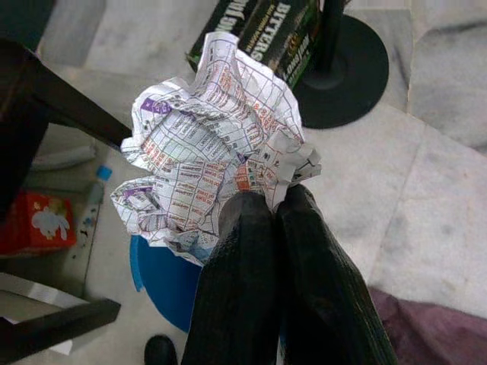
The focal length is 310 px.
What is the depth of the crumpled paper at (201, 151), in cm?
11.8
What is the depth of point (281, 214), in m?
0.075
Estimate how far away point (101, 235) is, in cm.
73.1
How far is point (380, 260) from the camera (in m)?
0.606
